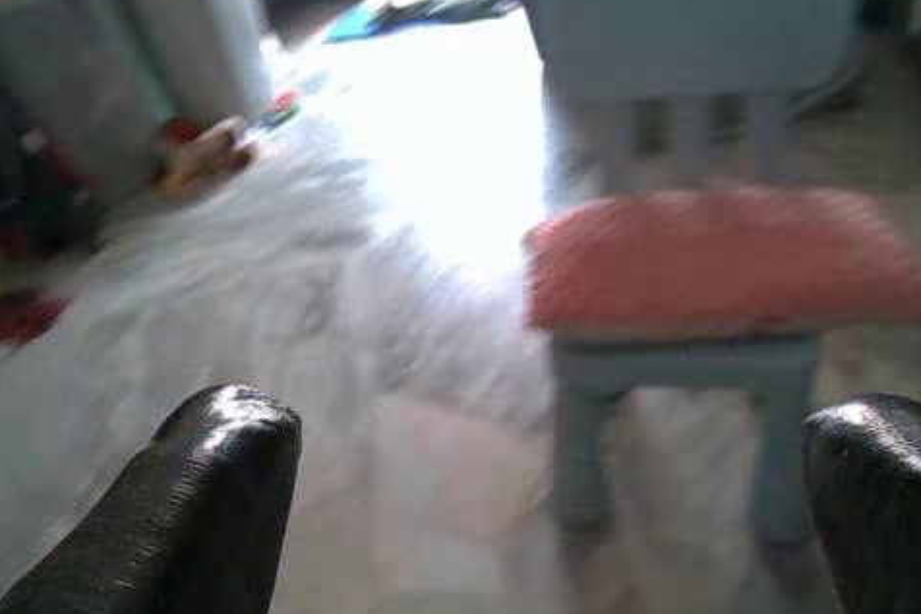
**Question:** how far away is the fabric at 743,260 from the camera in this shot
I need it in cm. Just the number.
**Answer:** 84.3

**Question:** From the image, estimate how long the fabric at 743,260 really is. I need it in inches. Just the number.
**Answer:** 15.9

